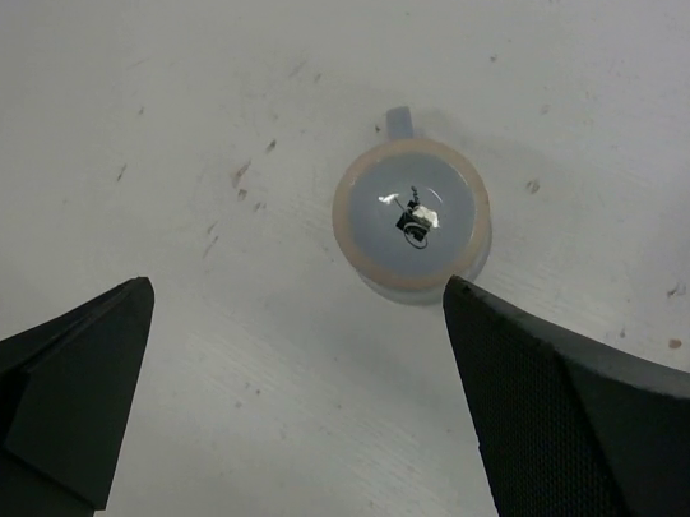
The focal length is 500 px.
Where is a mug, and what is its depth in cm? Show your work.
Pixel: (410, 207)
Endpoints: (360, 277), (464, 157)
Size in pixels = √((464 − 360)² + (277 − 157)²) = 159 px
Physical size ≈ 6.7 cm
Distance from the camera = focal length × physical size ÷ size in pixels = 500 × 6.7 ÷ 159 = 21.1 cm
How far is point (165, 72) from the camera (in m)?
0.367
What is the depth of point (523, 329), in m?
0.098
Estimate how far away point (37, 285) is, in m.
0.374
